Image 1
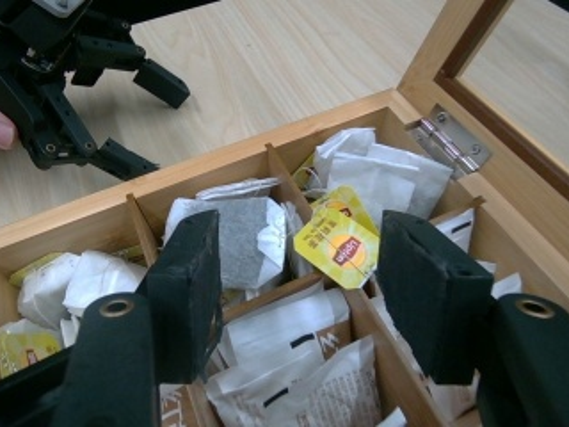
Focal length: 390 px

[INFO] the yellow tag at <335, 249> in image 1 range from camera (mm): 156
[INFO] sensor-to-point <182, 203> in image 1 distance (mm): 174
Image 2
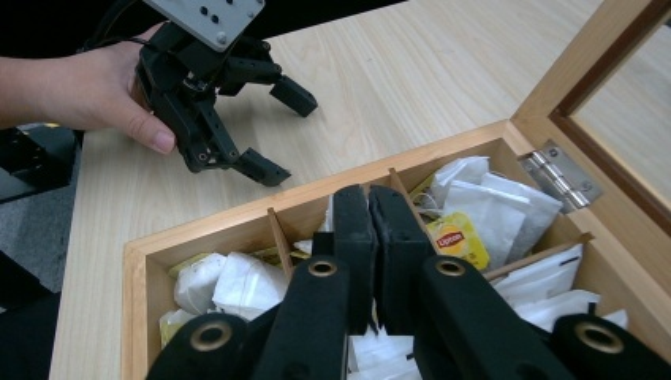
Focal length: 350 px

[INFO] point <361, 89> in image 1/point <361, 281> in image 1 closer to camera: point <361, 281> in image 1
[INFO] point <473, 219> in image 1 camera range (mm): 174
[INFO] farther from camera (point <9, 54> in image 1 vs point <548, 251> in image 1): point <9, 54> in image 1
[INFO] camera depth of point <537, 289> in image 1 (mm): 158
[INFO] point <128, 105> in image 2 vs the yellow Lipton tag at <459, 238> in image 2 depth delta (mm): 62
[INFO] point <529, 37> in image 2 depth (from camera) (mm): 364
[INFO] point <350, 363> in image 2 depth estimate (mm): 151
